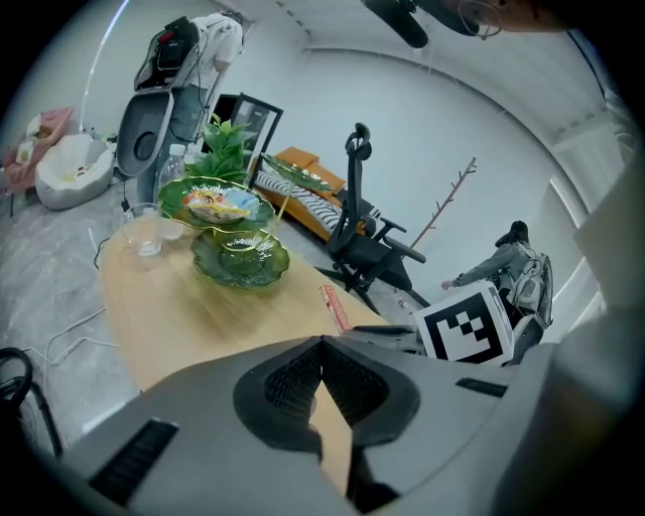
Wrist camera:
As far as I can tell, the dish at pixel 239,261 is 37.0 cm from the camera.
As the crow flies, the spot at pixel 388,132 to the dish at pixel 239,261 is 212.3 cm.
In camera coordinates, the spot at pixel 280,152 has a depth of 191.2 cm.
The camera depth at the spot at pixel 213,145 is 29.7 cm.
